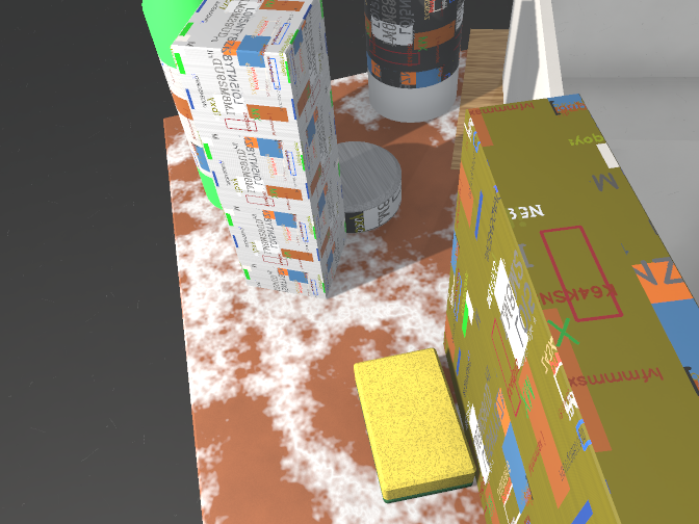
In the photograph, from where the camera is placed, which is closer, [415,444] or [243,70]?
[243,70]

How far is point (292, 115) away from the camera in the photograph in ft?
1.17

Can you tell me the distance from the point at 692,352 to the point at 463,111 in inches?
17.70

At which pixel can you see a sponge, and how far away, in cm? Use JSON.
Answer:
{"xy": [413, 426], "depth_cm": 40.2}

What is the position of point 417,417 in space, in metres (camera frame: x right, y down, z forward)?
(0.043, 0.099, 0.406)

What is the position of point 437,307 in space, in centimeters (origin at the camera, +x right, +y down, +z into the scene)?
(6.7, 3.5, 48.9)

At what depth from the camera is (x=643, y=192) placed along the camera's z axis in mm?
362

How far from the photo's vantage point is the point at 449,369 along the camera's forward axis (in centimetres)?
45.2

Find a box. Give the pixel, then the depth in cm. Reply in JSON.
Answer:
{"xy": [268, 135], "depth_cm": 37.4}

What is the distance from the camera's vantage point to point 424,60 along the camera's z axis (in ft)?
1.87

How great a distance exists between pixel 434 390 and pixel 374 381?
0.04m

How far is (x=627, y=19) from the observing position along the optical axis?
1.940ft

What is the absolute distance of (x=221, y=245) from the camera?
1.779 feet

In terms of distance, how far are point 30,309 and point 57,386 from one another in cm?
27.5

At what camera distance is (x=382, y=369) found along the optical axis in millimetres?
428

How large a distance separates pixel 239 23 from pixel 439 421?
26.7 centimetres

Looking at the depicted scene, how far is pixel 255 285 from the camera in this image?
0.51m

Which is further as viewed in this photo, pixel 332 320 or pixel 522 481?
pixel 332 320

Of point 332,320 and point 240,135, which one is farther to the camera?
point 332,320
